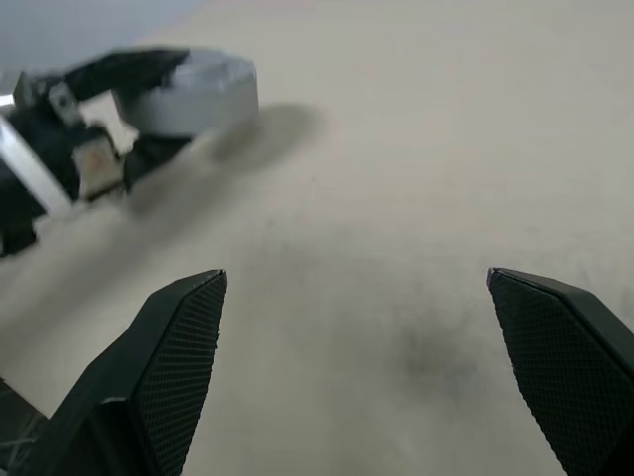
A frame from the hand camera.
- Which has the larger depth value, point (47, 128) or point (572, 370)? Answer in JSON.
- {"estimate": "point (47, 128)"}
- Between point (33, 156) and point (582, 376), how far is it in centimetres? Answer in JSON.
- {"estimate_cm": 21.0}
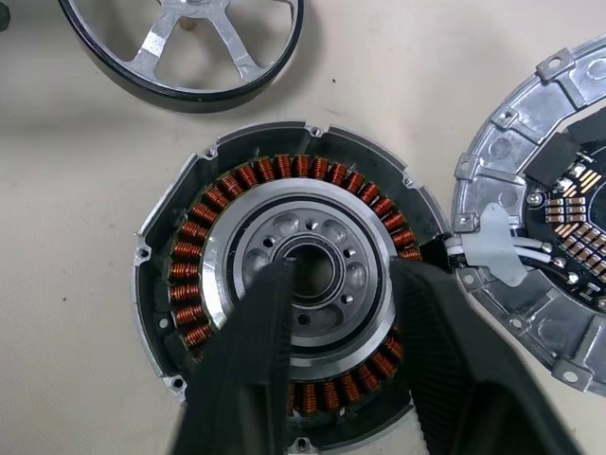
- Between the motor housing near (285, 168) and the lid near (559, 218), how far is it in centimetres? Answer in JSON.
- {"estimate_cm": 8.1}
